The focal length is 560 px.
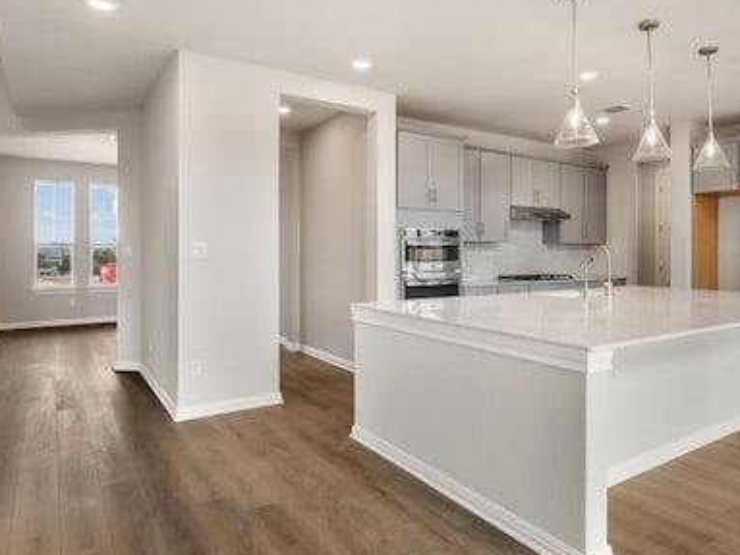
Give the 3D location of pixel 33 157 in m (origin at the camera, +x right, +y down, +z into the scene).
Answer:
(-4.95, -1.82, 9.00)

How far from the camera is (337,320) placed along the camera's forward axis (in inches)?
230

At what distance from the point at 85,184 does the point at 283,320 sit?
4.63 m

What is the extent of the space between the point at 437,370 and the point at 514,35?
2.21 meters

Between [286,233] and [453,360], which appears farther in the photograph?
[286,233]

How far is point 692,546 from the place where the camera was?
2177mm

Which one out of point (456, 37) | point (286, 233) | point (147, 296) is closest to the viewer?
point (456, 37)

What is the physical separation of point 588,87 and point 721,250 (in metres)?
2.95

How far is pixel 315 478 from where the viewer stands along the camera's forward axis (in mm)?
3060

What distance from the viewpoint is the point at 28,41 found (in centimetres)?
393

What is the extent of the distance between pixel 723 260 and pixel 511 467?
517cm

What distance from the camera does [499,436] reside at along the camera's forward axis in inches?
96.1

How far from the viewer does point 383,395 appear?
10.9 ft

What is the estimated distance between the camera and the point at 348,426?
12.8 feet

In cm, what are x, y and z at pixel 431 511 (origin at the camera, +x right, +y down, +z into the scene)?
(30, 107, 261)

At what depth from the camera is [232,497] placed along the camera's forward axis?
2894 mm

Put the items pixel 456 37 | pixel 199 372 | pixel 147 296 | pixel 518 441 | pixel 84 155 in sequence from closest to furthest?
1. pixel 518 441
2. pixel 456 37
3. pixel 199 372
4. pixel 147 296
5. pixel 84 155

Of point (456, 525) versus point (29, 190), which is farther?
point (29, 190)

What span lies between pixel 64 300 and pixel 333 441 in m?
7.40

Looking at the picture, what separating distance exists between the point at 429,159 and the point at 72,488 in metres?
3.80

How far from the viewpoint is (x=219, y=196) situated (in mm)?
4196

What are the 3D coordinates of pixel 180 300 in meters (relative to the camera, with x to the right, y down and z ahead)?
(-1.28, 0.15, 4.10)

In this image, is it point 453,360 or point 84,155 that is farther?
point 84,155
